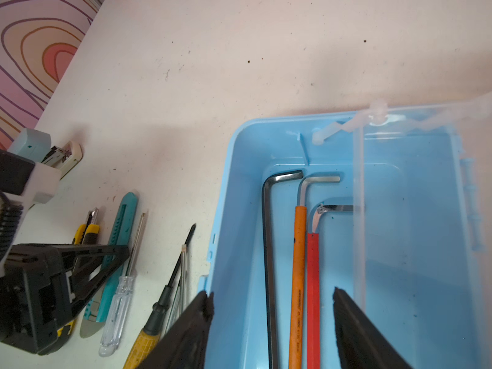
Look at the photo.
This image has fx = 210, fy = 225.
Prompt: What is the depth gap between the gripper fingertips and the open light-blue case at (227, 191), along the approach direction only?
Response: It's 3 inches.

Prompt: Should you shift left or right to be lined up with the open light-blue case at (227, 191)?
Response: Hmm, left.

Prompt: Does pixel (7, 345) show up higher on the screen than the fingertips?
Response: No.

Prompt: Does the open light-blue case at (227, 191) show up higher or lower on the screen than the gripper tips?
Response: In the frame, the open light-blue case at (227, 191) appears higher than the gripper tips.

